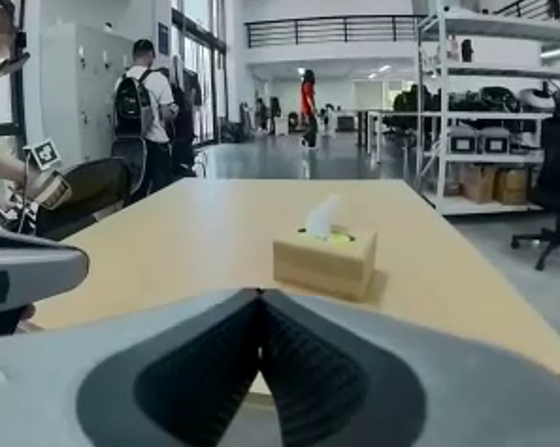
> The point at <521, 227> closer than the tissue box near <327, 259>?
nope
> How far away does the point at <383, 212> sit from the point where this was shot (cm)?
It's 84.6 cm away.
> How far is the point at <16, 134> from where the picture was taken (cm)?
Looks like 172.2 cm.
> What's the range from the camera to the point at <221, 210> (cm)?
I'd estimate 89.8 cm.
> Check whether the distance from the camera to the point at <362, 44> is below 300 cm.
nope
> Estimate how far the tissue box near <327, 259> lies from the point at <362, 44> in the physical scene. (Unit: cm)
approx 493.9 cm
